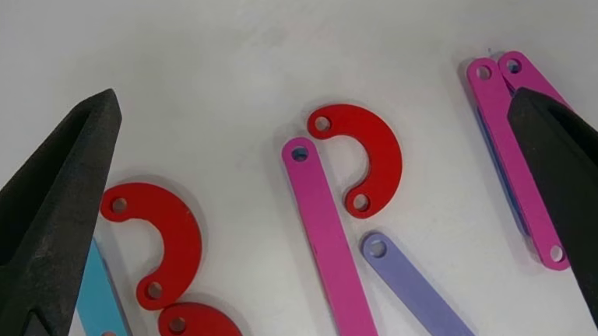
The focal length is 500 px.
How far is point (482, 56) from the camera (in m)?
0.31
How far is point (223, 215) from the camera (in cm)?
28.8
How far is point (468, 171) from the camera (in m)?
0.30
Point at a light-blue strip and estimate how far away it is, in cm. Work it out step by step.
Pixel: (102, 318)
Endpoints: (85, 331), (123, 317)
Apparent size = √((123 - 85)² + (331 - 317)²) = 40 px
Physical size ≈ 2.1 cm
Depth = focal length · physical size / apparent size = 500 · 2.1 / 40 = 26.2 cm
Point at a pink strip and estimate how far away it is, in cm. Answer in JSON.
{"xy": [300, 155], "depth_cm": 29.5}
